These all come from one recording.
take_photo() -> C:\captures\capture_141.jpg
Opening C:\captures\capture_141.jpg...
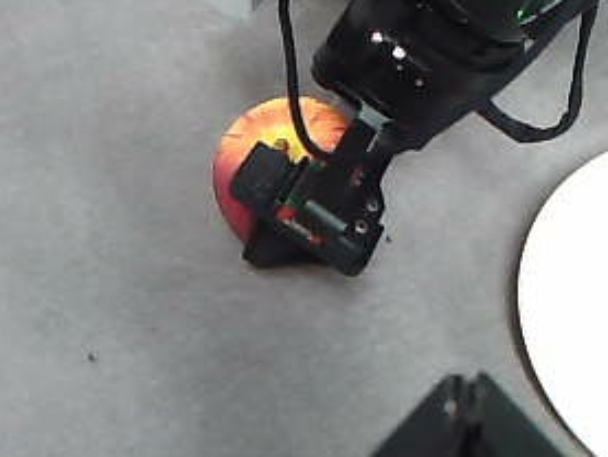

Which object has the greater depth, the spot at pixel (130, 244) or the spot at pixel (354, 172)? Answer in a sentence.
In terms of distance to the camera, between the spot at pixel (130, 244) and the spot at pixel (354, 172) the larger belongs to the spot at pixel (130, 244).
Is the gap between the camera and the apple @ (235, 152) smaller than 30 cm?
no
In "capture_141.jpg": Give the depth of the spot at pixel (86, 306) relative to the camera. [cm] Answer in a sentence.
The distance from the camera to the spot at pixel (86, 306) is 48.6 cm.
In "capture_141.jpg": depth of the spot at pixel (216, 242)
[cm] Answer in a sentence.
The spot at pixel (216, 242) appears at a camera distance of 50.2 cm.
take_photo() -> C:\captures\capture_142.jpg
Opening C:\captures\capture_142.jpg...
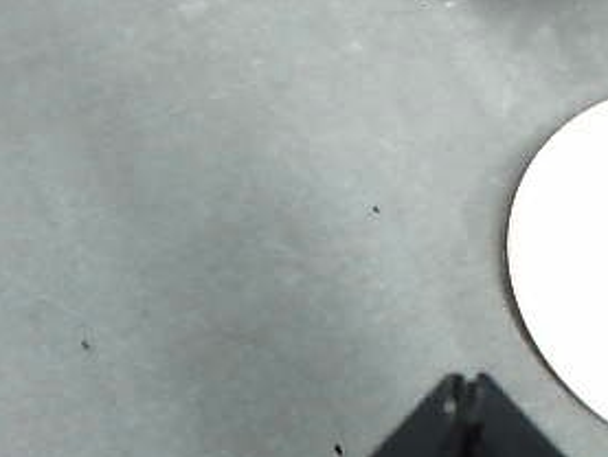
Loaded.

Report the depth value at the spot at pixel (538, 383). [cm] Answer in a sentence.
Looking through the camera, the spot at pixel (538, 383) is about 44.2 cm away.
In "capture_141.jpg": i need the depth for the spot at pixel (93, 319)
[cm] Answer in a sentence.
The spot at pixel (93, 319) sits 48.3 cm from the camera.
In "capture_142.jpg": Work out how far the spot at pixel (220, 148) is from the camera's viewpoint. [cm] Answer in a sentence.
Along the camera's viewing axis, the spot at pixel (220, 148) is 52.3 cm out.
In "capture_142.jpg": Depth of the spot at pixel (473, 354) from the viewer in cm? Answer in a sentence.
The spot at pixel (473, 354) appears at a camera distance of 45.2 cm.
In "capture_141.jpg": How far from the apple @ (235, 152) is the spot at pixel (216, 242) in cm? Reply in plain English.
Straight-line distance, the spot at pixel (216, 242) to the apple @ (235, 152): 6.5 cm.
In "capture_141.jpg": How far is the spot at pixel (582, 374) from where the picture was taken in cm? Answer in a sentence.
From the lens, the spot at pixel (582, 374) is about 44.2 cm away.
